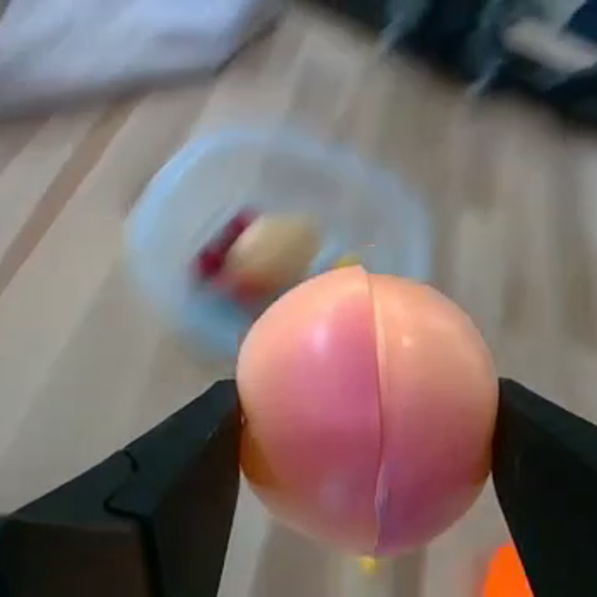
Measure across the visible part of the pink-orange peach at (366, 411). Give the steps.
Real size ≈ 5.1 cm
Opposite edges: (366, 272), (366, 553)
Size in pixels = 553 - 272 = 281 px
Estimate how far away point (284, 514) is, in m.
0.101
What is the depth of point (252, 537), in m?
0.278
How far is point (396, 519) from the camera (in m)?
0.095
